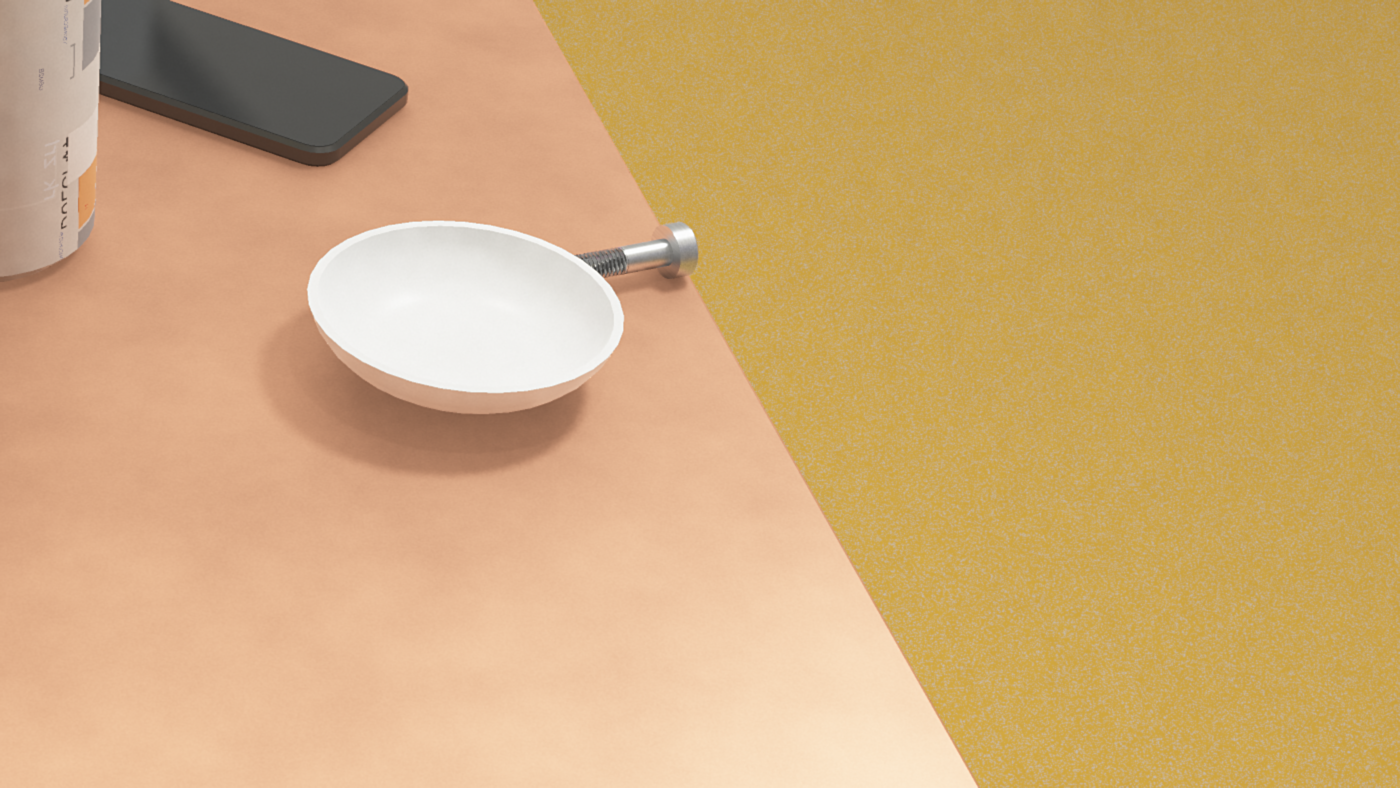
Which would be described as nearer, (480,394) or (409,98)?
(480,394)

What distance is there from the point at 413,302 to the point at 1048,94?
2.172m

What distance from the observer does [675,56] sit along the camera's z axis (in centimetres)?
282.5

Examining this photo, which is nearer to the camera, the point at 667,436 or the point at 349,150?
the point at 667,436

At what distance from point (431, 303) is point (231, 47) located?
0.180 meters

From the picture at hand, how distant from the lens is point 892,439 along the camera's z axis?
2.243m

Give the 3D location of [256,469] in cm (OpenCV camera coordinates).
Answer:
(-13.2, 2.2, 73.3)

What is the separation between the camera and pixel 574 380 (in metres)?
0.759

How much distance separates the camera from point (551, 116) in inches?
37.33

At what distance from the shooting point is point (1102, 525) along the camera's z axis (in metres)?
2.184

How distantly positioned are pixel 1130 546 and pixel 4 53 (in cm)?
155.6

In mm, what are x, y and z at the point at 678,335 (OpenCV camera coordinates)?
(-7, -20, 832)

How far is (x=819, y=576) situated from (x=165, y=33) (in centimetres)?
36.6

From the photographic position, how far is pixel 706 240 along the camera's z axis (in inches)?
97.96

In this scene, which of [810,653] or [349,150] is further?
[349,150]

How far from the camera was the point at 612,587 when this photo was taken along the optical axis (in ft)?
2.342

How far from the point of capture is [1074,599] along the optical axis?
82.13 inches

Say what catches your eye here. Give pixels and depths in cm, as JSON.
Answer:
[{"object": "bowl", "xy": [464, 315], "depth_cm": 81.4}]
